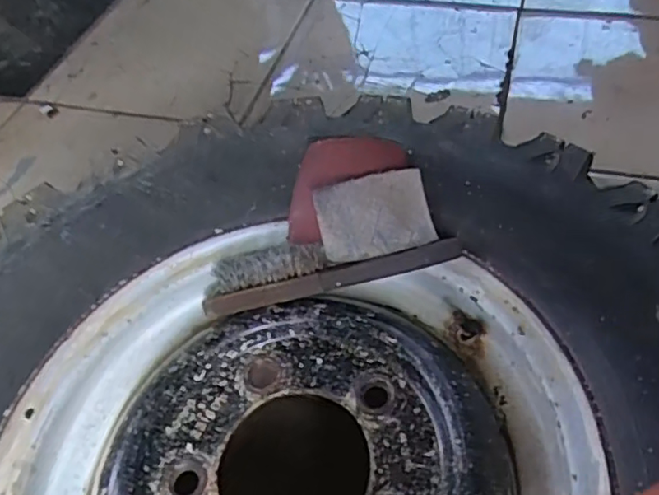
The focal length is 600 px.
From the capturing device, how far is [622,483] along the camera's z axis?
0.40 metres

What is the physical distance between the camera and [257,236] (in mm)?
575

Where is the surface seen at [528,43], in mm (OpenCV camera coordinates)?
(345, -353, 996)

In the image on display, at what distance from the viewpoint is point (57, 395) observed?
51.0 centimetres

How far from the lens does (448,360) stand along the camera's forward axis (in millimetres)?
496

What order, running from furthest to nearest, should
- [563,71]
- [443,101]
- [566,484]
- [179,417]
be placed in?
[563,71] > [443,101] > [179,417] > [566,484]

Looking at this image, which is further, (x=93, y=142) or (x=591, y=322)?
(x=93, y=142)

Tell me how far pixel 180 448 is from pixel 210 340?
8.7 centimetres

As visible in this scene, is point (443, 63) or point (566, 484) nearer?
point (566, 484)

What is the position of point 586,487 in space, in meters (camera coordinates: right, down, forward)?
(0.176, 0.164, 0.406)

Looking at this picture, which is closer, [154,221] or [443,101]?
[154,221]

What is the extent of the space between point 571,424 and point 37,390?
1.373 feet

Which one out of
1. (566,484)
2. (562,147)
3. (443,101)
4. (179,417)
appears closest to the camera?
(566,484)

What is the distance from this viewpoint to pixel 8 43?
3.855 ft

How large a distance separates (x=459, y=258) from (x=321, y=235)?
126 millimetres

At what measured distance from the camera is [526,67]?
3.264ft

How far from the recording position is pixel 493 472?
17.12 inches

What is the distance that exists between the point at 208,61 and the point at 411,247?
2.151 ft

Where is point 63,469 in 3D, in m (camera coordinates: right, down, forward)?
(-0.211, 0.177, 0.506)

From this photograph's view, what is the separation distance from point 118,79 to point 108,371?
0.69 m

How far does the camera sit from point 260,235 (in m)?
0.57

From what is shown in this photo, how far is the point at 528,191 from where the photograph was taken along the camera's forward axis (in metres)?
0.53

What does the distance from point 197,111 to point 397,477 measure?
28.13 inches
